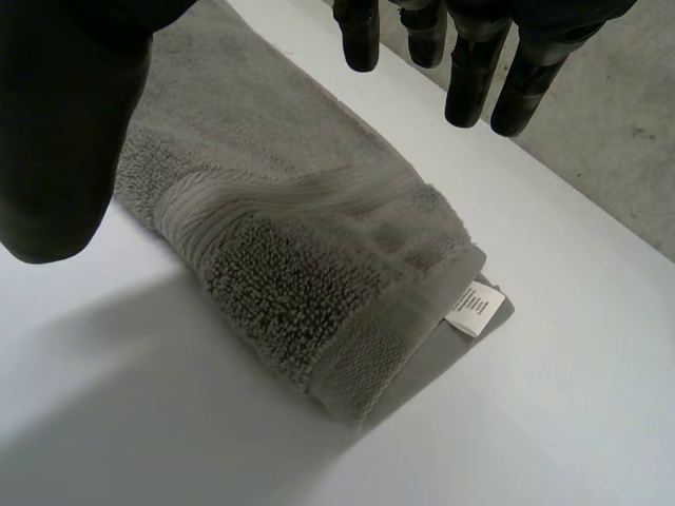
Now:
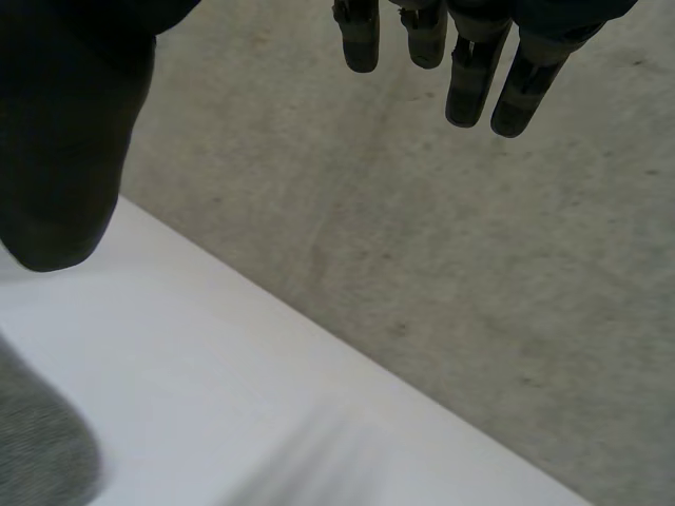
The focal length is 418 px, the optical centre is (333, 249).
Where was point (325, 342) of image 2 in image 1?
[419, 78]
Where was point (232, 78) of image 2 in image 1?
out of view
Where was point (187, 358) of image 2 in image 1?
[288, 38]
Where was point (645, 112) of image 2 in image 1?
out of view
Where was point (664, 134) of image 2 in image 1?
out of view
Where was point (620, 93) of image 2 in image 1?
out of view
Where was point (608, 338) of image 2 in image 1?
out of view
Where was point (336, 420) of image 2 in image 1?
[432, 125]
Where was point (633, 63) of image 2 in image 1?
out of view
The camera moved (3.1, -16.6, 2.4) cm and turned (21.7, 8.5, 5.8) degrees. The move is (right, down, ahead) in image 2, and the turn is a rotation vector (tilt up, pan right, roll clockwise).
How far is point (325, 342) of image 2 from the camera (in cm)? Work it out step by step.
Match in image 1: (419, 78)
Lens distortion: small
Corrected for the turn = (419, 78) rotated by (-21.7, -8.5, -5.8) degrees = (343, 242)
Parallax in y = 242 - 342 = -100 px
Pixels from centre = 242 - 249 = -7 px
Depth = (focal length · move down - pixels from centre · move ahead) / parallax = (418 · (-16.6) - (-7) · 2.4) / (-100) = (-6938.8 - (-16.8)) / (-100) = -6922 / (-100) = 69.2 cm
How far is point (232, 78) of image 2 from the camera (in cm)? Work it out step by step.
Match in image 1: out of view, so can't triangulate
Estimated depth ≈ 77.5 cm
